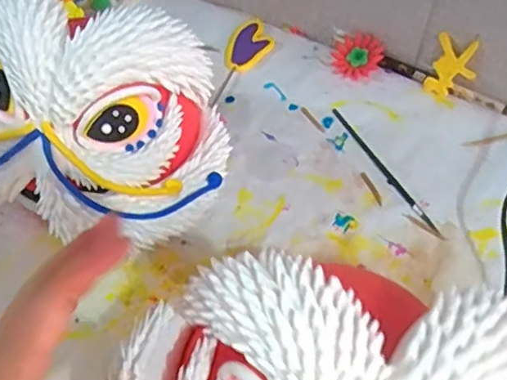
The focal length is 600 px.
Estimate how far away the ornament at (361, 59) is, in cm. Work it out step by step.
Edge pixels: (330, 55), (384, 55)
Real size parallel to the image plane ~ 5.2 cm
Apparent size = 384 - 330 = 54 px
Distance = focal length * real size / apparent size = 600 * 5.2 / 54 = 57.8 cm
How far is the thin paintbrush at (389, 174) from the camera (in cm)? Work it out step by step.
Edge pixels: (332, 111), (439, 235)
Real size parallel to the image plane ~ 13.9 cm
Apparent size = sqrt((439 - 332)**2 + (235 - 111)**2) = 164 px
Distance = focal length * real size / apparent size = 600 * 13.9 / 164 = 50.9 cm
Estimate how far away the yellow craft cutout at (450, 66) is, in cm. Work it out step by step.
Edge pixels: (447, 33), (428, 93)
Real size parallel to the image plane ~ 5.7 cm
Apparent size = sqrt((447 - 428)**2 + (93 - 33)**2) = 63 px
Distance = focal length * real size / apparent size = 600 * 5.7 / 63 = 54.3 cm
